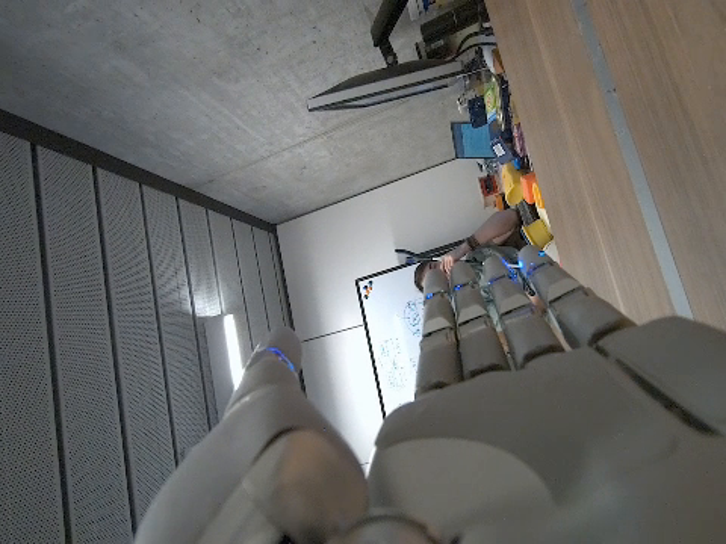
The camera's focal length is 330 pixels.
The spot at pixel (245, 195) is more remote from the camera than the spot at pixel (44, 73) by 1.0 meters.
The spot at pixel (269, 328) and the spot at pixel (390, 109) differ in depth, and the closer of them is the spot at pixel (390, 109).
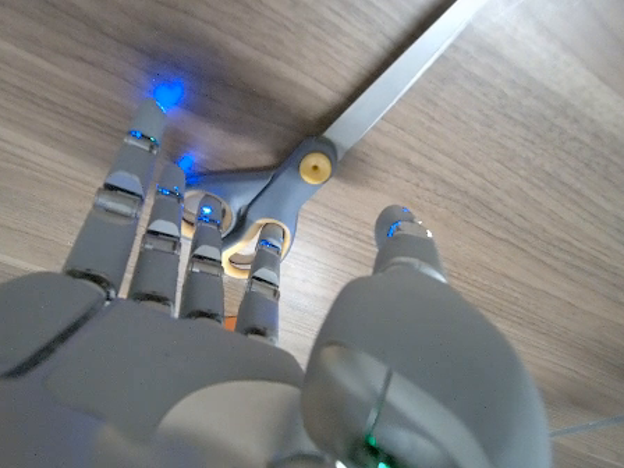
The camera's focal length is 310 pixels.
The spot at pixel (471, 251) and the spot at pixel (546, 103) differ in depth, and the closer of them is the spot at pixel (546, 103).
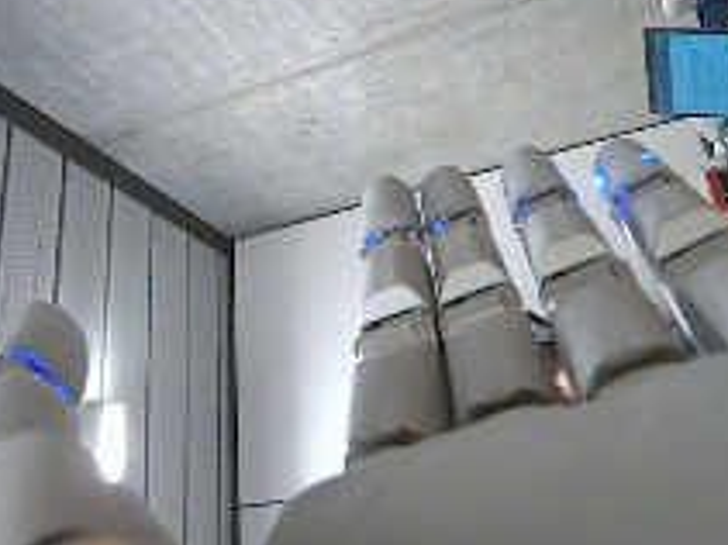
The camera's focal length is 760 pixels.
The spot at pixel (715, 84) and the spot at pixel (243, 291) differ in depth, and the closer of them is the spot at pixel (715, 84).
